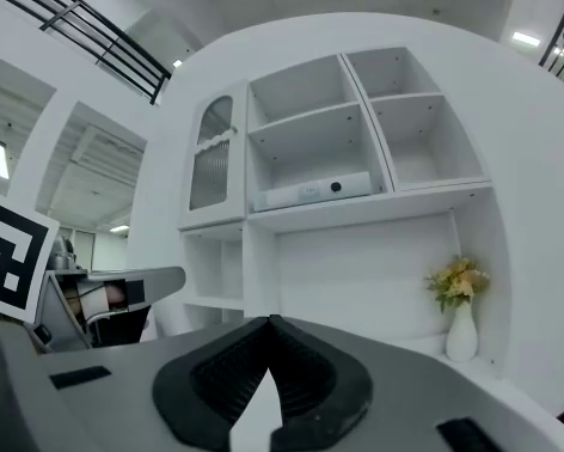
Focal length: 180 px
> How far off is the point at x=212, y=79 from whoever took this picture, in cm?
It's about 122.5 centimetres away.
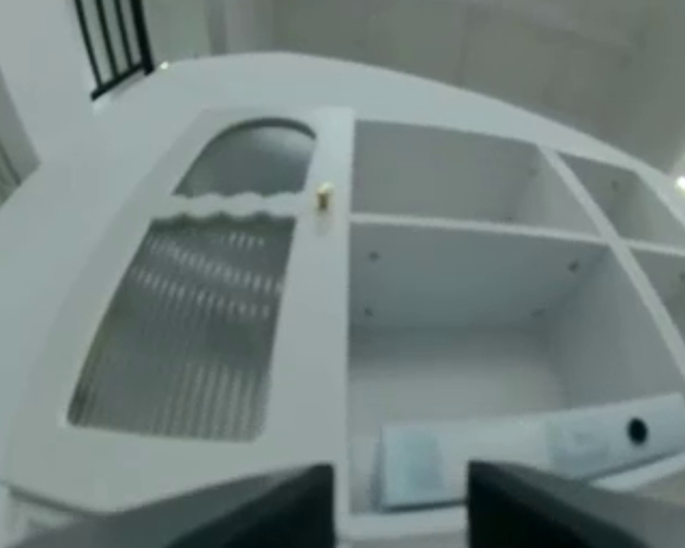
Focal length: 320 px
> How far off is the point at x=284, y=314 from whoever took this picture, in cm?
It's about 27.9 centimetres away.
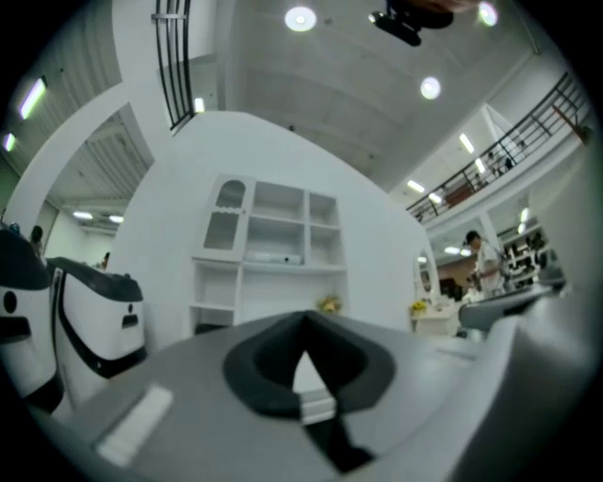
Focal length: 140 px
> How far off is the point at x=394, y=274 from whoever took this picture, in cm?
It's about 138.5 centimetres away.
